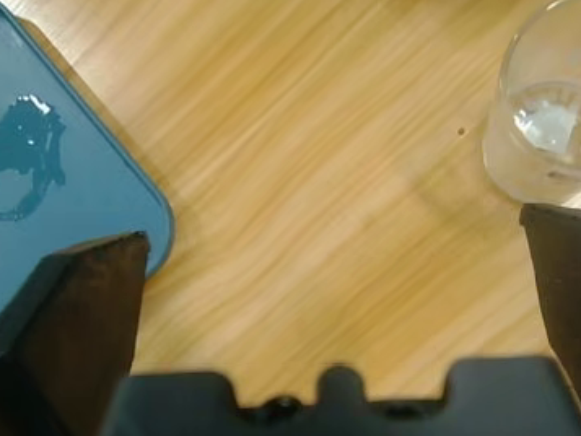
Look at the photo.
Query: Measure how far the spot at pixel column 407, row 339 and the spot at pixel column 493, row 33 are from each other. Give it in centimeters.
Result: I get 18.0 cm.
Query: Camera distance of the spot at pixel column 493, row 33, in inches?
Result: Around 10.8 in.
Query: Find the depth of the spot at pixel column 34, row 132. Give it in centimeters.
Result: Approximately 34.6 cm.
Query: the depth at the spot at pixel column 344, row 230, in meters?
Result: Roughly 0.283 m.
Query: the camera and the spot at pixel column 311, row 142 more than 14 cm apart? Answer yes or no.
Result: Yes.
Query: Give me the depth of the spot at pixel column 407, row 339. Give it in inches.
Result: Maybe 10.4 in.
